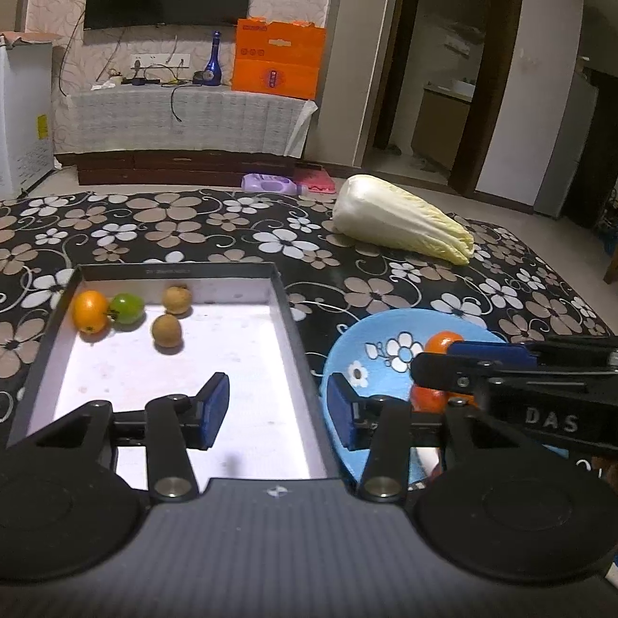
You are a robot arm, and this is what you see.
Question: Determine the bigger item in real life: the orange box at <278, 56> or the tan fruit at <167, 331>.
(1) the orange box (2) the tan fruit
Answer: (1) the orange box

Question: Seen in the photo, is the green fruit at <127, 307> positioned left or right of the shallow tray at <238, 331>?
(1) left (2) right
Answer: (1) left

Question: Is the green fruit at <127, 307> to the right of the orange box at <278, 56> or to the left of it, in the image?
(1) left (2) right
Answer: (1) left

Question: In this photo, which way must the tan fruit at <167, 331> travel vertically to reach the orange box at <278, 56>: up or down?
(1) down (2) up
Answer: (2) up

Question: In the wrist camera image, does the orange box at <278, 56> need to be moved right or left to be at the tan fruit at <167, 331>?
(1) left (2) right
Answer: (1) left

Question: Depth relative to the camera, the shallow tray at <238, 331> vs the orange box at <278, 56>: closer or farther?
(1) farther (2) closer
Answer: (2) closer

